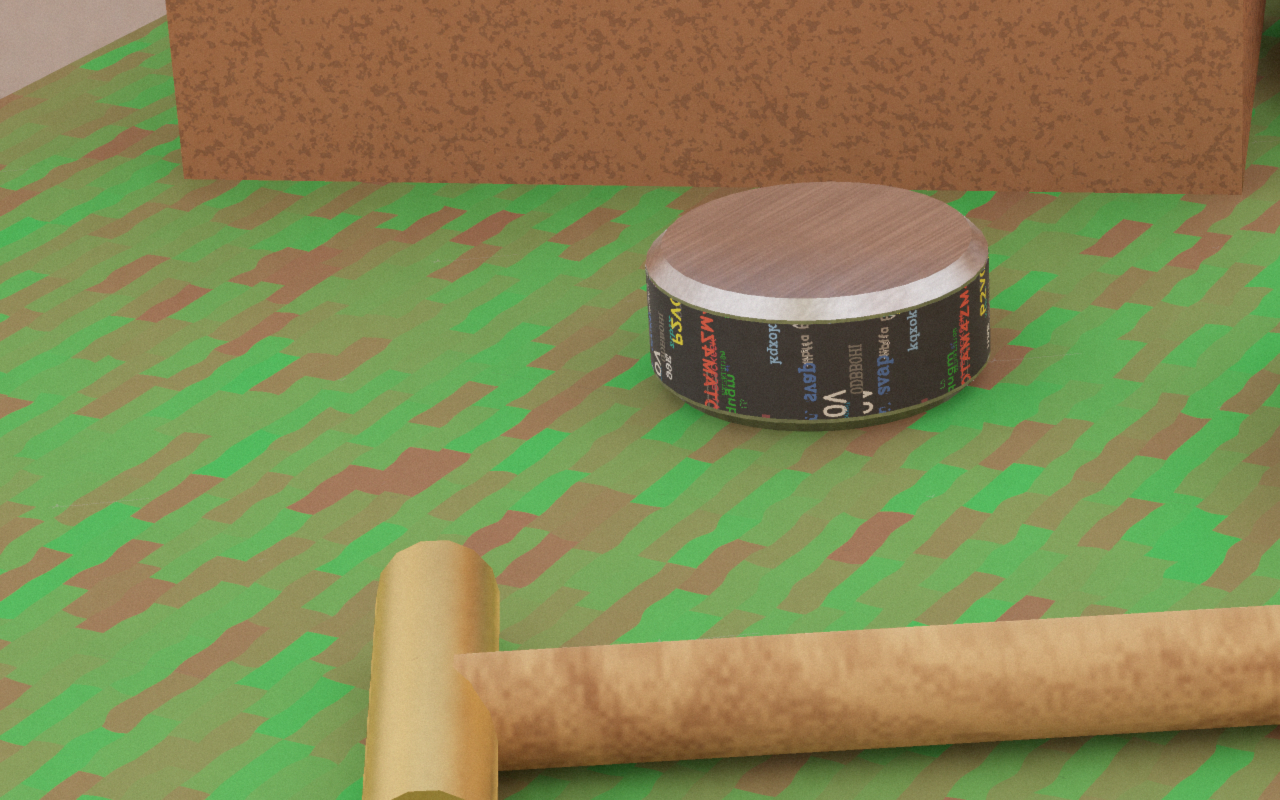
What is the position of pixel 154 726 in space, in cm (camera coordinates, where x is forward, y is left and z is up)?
(88.3, 10.4, -7.0)

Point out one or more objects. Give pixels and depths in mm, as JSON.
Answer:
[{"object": "can", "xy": [818, 306], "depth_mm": 987}]

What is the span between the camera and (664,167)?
3.791 feet

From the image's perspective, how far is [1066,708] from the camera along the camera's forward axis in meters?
0.84

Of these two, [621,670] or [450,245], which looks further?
[450,245]

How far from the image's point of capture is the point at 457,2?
1146mm

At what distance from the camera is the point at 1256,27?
1.20 m

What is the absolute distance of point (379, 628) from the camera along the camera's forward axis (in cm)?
87.5

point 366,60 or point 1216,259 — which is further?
point 366,60

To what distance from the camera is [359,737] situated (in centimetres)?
87.4

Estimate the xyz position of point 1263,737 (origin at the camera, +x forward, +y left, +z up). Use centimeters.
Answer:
(85.3, -12.9, -7.0)

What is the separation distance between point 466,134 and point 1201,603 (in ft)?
1.08

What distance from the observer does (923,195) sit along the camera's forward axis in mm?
1045

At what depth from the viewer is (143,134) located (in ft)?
4.00

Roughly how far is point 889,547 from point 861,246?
0.10 m

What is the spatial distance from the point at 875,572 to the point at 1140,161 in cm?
23.9

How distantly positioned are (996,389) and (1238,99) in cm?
14.6
